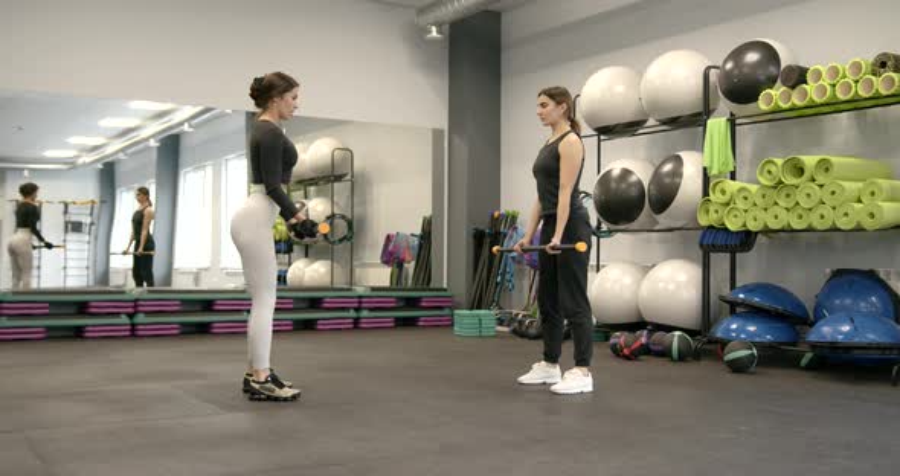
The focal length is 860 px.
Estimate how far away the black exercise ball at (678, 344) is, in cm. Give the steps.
Edge pixels: (680, 330), (680, 361)
True size ≈ 19.5 cm
Size in the image = 361 − 330 = 31 px
Depth = focal length × true size / size in the image = 860 × 19.5 / 31 = 541.0 cm
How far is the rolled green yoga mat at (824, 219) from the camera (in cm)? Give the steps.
Edge pixels: (822, 204), (822, 230)
True size ≈ 15.6 cm
Size in the image = 230 − 204 = 26 px
Depth = focal length × true size / size in the image = 860 × 15.6 / 26 = 516.0 cm
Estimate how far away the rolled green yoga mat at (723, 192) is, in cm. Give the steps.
Edge pixels: (710, 184), (741, 184)
True size ≈ 21.0 cm
Size in the image = 741 − 710 = 31 px
Depth = focal length × true size / size in the image = 860 × 21.0 / 31 = 582.6 cm
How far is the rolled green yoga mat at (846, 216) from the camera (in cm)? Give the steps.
Edge pixels: (833, 216), (859, 216)
True size ≈ 15.0 cm
Size in the image = 859 − 833 = 26 px
Depth = focal length × true size / size in the image = 860 × 15.0 / 26 = 496.2 cm
